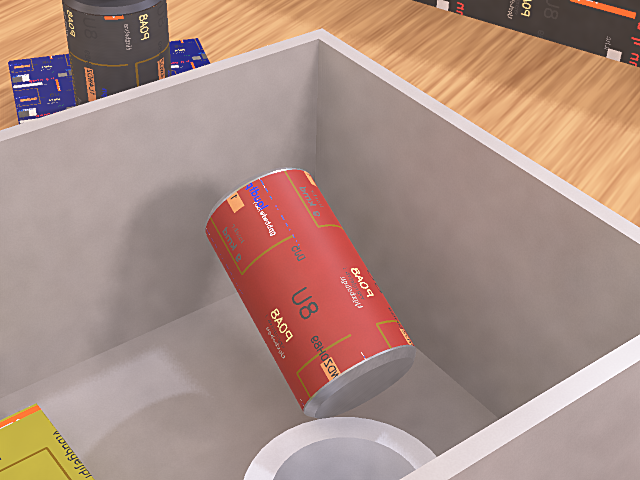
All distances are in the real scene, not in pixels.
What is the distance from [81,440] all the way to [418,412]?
0.193 m

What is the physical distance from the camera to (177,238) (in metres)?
0.638

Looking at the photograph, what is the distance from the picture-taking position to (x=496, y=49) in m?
0.985

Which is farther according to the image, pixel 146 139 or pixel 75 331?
pixel 75 331

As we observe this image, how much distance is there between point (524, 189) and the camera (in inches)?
20.64

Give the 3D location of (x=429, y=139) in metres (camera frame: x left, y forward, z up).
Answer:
(-0.059, 0.572, 0.055)

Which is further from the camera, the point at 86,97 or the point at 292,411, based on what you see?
the point at 86,97

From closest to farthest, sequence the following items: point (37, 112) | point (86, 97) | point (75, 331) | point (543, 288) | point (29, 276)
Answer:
point (543, 288) → point (29, 276) → point (75, 331) → point (86, 97) → point (37, 112)

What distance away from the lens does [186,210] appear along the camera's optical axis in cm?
63.0

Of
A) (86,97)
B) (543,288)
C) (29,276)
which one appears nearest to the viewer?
(543,288)

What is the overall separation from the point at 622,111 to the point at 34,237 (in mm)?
539

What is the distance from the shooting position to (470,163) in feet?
1.809

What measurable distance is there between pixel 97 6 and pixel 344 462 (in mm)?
371

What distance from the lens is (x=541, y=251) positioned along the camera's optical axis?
53.0 centimetres

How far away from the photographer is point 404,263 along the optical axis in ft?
2.087

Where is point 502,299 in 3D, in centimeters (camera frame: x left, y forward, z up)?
(-9.9, 57.0, -3.2)

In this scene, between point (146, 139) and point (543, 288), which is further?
point (146, 139)

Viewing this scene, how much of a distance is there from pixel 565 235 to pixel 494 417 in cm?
14.8

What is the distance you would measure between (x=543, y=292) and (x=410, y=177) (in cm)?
10.7

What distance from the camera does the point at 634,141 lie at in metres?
0.863

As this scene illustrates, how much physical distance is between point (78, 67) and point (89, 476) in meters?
0.336

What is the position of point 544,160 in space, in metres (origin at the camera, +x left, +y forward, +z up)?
(-0.178, 0.837, 0.063)

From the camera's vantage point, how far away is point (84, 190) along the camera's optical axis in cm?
57.6
